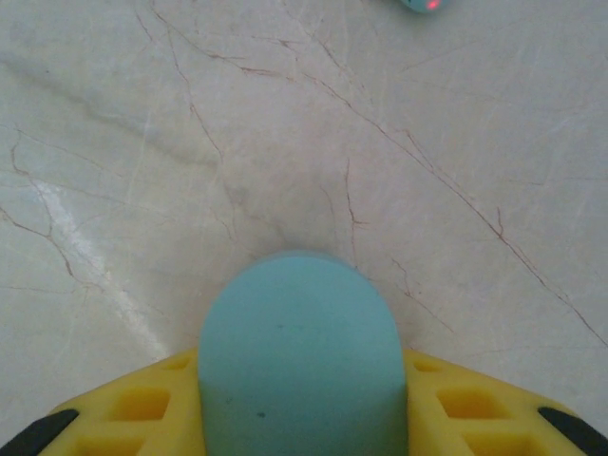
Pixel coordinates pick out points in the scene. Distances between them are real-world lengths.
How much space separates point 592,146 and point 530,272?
0.037 metres

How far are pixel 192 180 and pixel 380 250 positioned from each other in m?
0.053

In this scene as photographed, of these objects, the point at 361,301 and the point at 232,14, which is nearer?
the point at 361,301

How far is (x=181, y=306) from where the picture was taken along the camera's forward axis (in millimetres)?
99

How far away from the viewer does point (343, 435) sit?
0.066 m

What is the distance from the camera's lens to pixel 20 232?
97mm

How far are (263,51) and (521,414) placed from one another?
95 mm

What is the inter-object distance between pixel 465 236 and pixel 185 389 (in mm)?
77

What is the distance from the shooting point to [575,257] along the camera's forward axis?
10.0 cm

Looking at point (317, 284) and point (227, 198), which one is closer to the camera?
point (317, 284)

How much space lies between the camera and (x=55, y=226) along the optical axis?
9.7 cm

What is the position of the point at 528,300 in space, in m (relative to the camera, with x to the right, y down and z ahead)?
(0.062, 0.019, 0.100)

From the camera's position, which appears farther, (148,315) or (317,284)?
(148,315)

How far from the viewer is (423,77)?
0.097 m

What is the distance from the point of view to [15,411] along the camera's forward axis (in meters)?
0.099

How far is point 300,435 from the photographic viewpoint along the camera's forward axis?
0.219ft

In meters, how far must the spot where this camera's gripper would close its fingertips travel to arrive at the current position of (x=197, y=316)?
0.032

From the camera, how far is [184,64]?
96mm

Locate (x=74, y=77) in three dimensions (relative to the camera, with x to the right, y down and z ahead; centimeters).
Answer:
(-5.8, -3.9, 9.5)

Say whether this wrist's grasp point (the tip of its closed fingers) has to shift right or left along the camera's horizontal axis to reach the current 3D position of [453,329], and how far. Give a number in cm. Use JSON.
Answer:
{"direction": "right", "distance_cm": 4.0}

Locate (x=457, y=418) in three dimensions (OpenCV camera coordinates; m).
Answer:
(0.028, 0.033, 0.066)

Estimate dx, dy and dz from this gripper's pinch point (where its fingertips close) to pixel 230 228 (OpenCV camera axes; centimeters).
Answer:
(-2.0, -3.5, 0.5)

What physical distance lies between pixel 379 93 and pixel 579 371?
94 millimetres

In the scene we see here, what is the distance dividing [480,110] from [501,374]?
72 millimetres
